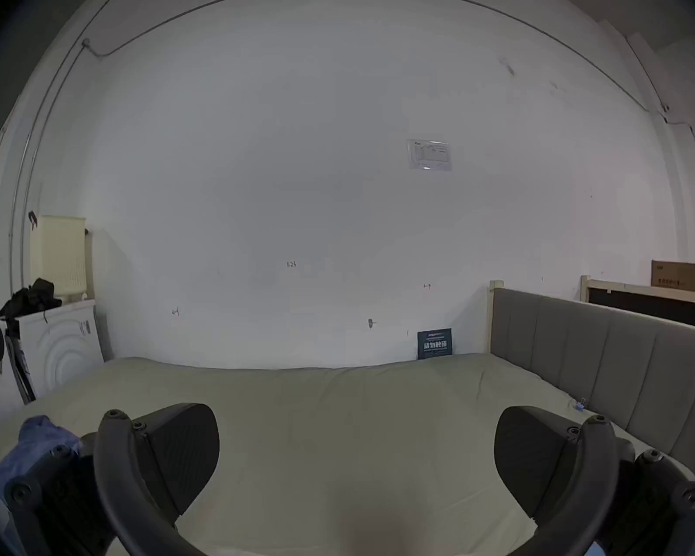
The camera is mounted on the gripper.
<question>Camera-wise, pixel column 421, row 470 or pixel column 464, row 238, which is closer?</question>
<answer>pixel column 421, row 470</answer>
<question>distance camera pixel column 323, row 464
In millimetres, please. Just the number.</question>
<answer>457</answer>
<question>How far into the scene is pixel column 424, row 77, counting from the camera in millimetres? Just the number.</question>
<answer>1050</answer>
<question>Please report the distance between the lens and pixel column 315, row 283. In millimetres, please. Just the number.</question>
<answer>1081</answer>
